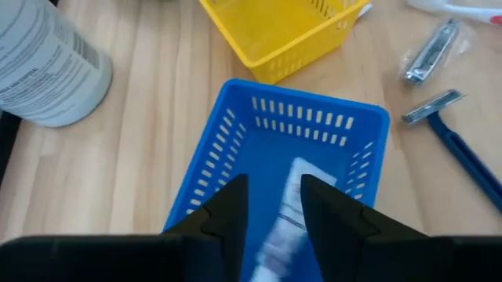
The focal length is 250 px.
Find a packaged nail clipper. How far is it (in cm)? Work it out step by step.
Pixel: (431, 53)
Opposite edges: (427, 38), (446, 66)
Size in the image = sqrt((446 - 427)^2 + (66 - 38)^2) = 34 px
Real size ≈ 3.1 cm
Depth = focal length * real size / size in the image = 250 * 3.1 / 34 = 22.8 cm
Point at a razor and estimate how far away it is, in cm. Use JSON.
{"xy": [462, 151], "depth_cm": 19.0}
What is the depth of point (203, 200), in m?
0.181
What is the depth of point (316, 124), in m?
0.190
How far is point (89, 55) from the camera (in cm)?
25.0
